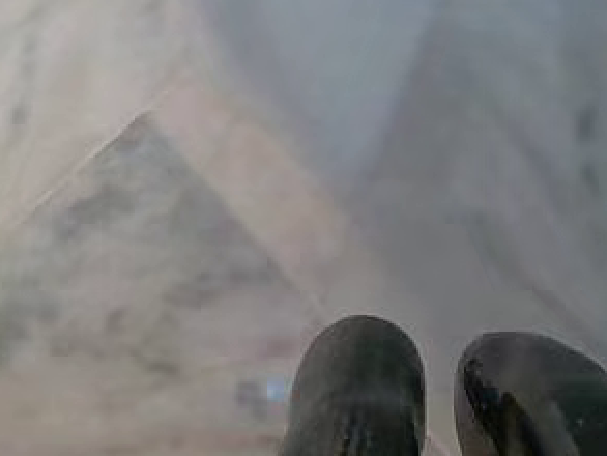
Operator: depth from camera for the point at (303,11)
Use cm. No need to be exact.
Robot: about 66 centimeters
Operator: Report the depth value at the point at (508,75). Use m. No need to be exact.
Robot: about 0.64 meters
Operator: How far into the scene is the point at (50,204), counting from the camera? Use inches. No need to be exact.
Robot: about 26 inches
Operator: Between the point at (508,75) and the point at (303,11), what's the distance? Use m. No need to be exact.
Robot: about 0.17 meters
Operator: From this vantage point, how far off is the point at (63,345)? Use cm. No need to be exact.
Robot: about 65 centimeters
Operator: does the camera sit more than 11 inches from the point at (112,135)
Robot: yes
